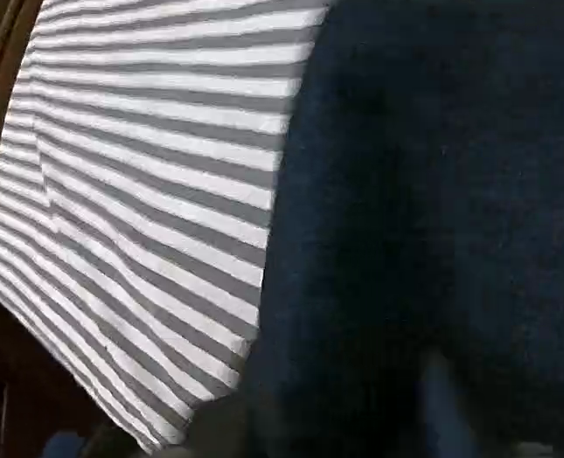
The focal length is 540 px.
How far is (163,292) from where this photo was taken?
30.5 cm

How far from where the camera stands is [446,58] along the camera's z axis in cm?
16.8

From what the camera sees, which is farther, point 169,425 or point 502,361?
point 169,425

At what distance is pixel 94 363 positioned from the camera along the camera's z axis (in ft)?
1.16

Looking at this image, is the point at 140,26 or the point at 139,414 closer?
the point at 139,414

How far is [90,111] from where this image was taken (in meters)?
0.41

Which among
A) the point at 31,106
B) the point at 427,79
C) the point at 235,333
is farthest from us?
the point at 31,106

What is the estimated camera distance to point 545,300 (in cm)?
14.0

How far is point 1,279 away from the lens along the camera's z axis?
521 mm

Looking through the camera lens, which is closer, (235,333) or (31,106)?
(235,333)

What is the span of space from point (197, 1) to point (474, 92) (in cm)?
23.4

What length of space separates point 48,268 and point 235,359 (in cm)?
24.9

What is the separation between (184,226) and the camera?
0.979 feet

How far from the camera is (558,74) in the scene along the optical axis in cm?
14.8

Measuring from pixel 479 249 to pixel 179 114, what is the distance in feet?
0.72

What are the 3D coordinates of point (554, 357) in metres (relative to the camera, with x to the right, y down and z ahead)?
(0.076, 0.037, 0.134)

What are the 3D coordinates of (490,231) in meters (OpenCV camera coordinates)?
(0.062, 0.001, 0.153)

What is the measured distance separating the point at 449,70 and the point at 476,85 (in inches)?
0.44

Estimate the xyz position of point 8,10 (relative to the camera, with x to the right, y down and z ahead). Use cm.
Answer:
(-35.4, -27.0, 58.1)

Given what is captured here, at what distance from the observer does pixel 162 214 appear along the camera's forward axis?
31.6cm

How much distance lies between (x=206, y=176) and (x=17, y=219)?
0.31 m

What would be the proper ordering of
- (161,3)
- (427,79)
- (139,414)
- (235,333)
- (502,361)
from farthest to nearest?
1. (161,3)
2. (139,414)
3. (235,333)
4. (427,79)
5. (502,361)

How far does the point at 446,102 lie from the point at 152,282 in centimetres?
20.9
